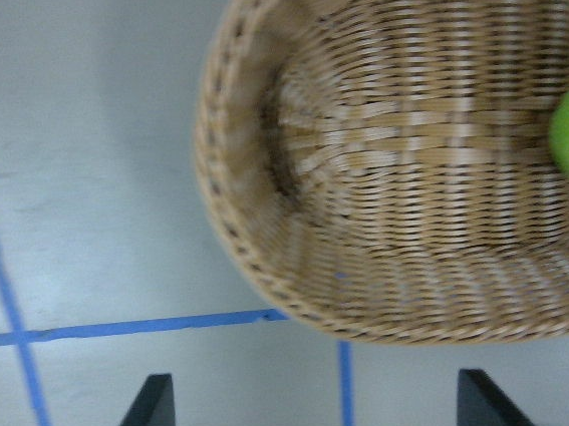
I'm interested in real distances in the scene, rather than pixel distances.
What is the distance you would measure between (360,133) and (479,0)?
4.24 inches

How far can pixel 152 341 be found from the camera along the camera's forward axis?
1.129 feet

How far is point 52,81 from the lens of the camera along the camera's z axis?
0.287 metres

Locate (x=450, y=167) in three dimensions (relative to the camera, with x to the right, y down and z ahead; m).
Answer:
(0.111, -0.030, 0.316)

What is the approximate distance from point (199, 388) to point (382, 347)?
0.145 m

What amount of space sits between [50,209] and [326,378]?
237 millimetres

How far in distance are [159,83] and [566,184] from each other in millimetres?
284

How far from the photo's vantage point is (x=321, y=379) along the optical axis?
0.366 metres

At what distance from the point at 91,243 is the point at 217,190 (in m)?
0.124

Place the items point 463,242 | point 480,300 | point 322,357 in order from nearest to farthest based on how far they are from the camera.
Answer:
1. point 480,300
2. point 463,242
3. point 322,357

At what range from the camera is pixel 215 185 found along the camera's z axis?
24.6 centimetres

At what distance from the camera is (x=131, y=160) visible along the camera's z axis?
305mm

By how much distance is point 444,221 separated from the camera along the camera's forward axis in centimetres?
32.5

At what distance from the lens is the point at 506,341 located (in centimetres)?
29.5

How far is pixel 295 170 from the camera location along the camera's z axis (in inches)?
12.25

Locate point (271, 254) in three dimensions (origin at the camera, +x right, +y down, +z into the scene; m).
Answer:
(-0.008, 0.024, 0.274)

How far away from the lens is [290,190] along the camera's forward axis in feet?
1.038

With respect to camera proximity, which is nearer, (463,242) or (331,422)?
(463,242)

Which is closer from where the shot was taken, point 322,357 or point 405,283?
point 405,283

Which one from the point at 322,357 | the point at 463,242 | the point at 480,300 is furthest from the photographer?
the point at 322,357

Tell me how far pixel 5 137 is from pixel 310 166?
0.644 feet

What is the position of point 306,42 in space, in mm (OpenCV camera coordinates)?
(14, -105, 288)
